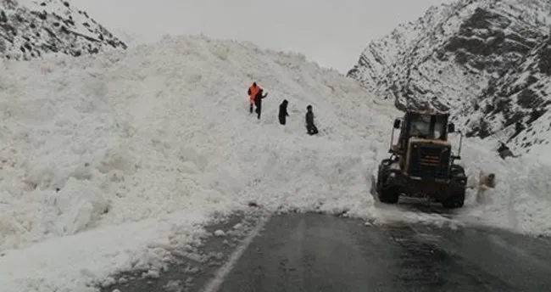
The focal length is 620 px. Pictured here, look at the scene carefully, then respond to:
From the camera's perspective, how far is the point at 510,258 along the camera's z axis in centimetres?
945

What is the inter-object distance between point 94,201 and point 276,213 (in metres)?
4.19

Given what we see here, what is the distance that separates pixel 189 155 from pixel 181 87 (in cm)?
833

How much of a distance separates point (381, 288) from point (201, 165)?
37.0ft

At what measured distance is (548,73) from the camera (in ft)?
152

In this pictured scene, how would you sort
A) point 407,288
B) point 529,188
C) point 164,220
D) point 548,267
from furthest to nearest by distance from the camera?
point 529,188 > point 164,220 > point 548,267 > point 407,288

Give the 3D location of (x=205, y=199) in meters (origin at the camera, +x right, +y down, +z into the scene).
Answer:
(-1.60, 1.23, 14.05)

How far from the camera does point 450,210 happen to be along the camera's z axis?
15.6 meters

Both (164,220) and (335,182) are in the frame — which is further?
(335,182)

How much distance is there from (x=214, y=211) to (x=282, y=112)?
11867mm

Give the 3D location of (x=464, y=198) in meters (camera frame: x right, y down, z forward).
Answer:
(4.81, 1.33, 15.70)

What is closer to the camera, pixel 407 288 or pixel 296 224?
pixel 407 288

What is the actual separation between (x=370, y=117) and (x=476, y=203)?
1662cm

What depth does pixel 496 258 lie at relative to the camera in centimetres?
936

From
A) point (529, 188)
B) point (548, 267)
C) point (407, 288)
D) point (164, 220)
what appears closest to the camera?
point (407, 288)

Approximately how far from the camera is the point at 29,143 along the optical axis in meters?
14.2

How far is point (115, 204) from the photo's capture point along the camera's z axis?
11.7 meters

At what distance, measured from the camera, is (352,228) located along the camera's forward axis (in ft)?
39.0

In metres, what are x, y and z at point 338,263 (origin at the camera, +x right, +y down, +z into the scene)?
(0.86, 1.59, 8.34)

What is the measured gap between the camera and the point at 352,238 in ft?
35.1

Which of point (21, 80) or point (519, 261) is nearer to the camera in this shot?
point (519, 261)

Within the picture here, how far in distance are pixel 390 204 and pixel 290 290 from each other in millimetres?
9868

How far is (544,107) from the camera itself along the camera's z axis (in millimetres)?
40812
